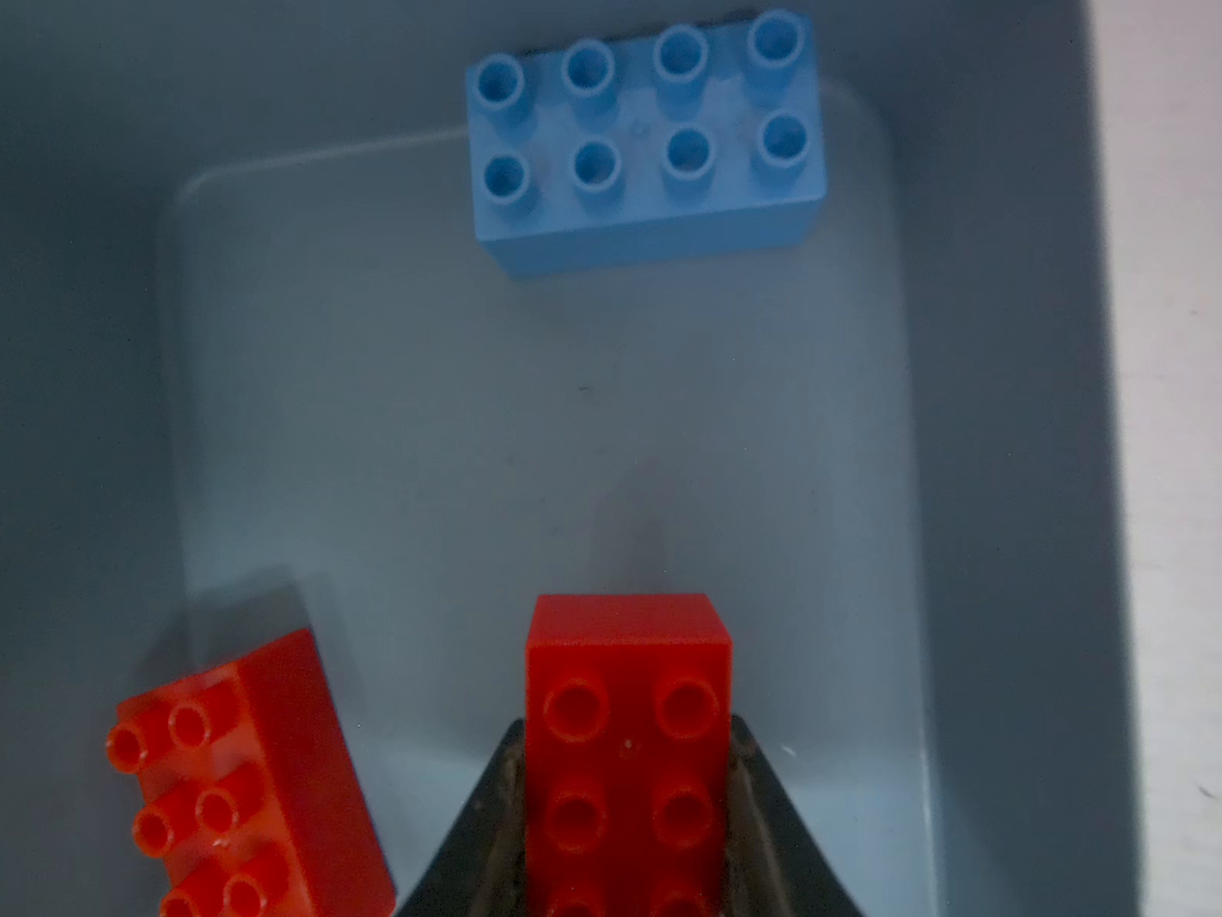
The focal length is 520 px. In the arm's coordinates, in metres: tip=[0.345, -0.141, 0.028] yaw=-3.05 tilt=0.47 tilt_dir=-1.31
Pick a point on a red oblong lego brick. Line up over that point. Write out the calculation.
Red oblong lego brick: at (628, 716)
Going straight down, the gripper lands at: (630, 742)
Gap right in the picture ~ 0.001 m
Gap up in the picture ~ 0.013 m
Picture right, in the arm's axes = (cos(yaw), sin(yaw)) = (cos(-3.05), sin(-3.05)) = (-0.996, -0.091)
Picture up, in the arm's axes = (-sin(yaw), cos(yaw)) = (0.091, -0.996)
Move = gap right * picture right + gap up * picture up = 0.001 * (-0.996, -0.091) + 0.013 * (0.091, -0.996) = (0.000, -0.013) m
New position = tip + move = (0.345, -0.141) + (0.000, -0.013) = (0.345, -0.154) m
Length of the move = sqrt(0.000**2 + (-0.013)**2) = 0.013 m
Already lined up (within 0.02 m)? 0.013 < 0.02, so yes
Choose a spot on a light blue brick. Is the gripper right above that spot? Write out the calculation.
Light blue brick: at (647, 135)
Going straight down, the gripper lands at: (630, 742)
Gap right in the picture ~ 0.004 m
Gap up in the picture ~ 0.103 m
Picture right, in the arm's axes = (cos(yaw), sin(yaw)) = (cos(-3.05), sin(-3.05)) = (-0.996, -0.091)
Picture up, in the arm's axes = (-sin(yaw), cos(yaw)) = (0.091, -0.996)
Move = gap right * picture right + gap up * picture up = 0.004 * (-0.996, -0.091) + 0.103 * (0.091, -0.996) = (0.005, -0.103) m
New position = tip + move = (0.345, -0.141) + (0.005, -0.103) = (0.350, -0.244) m
Length of the move = sqrt(0.005**2 + (-0.103)**2) = 0.103 m
Lined up (within 0.02 m)? 0.103 >= 0.02, so no
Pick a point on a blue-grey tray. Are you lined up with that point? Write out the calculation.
Blue-grey tray: at (40, 399)
Going straight down, the gripper lands at: (630, 742)
Gap right in the picture ~ -0.117 m
Gap up in the picture ~ 0.061 m
Picture right, in the arm's axes = (cos(yaw), sin(yaw)) = (cos(-3.05), sin(-3.05)) = (-0.996, -0.091)
Picture up, in the arm's axes = (-sin(yaw), cos(yaw)) = (0.091, -0.996)
Move = gap right * picture right + gap up * picture up = -0.117 * (-0.996, -0.091) + 0.061 * (0.091, -0.996) = (0.122, -0.050) m
New position = tip + move = (0.345, -0.141) + (0.122, -0.050) = (0.467, -0.191) m
Length of the move = sqrt(0.122**2 + (-0.050)**2) = 0.132 m
Lined up (within 0.02 m)? 0.132 >= 0.02, so no
